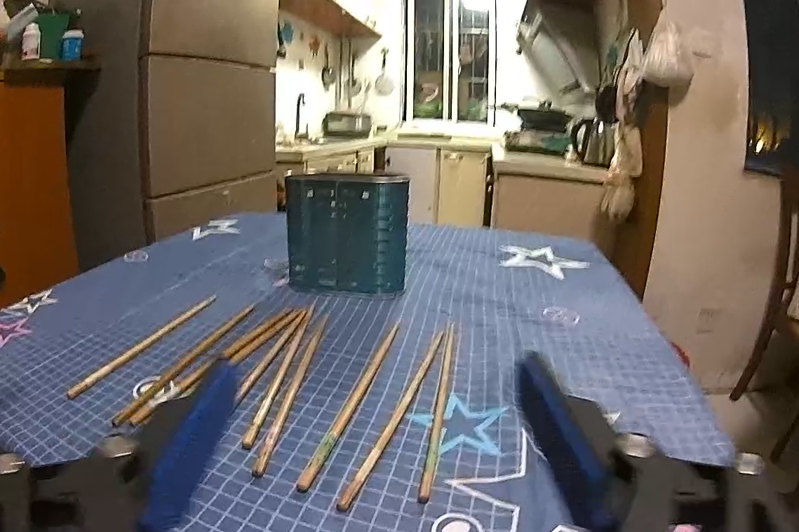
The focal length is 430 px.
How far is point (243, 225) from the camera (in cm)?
85.6
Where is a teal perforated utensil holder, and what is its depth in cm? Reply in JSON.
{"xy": [346, 233], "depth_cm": 49.5}
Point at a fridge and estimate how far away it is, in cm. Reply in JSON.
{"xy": [194, 57], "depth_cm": 97.7}
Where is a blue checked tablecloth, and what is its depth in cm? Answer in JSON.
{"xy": [552, 310], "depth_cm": 46.7}
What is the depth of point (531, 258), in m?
0.660
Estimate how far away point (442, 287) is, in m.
0.539
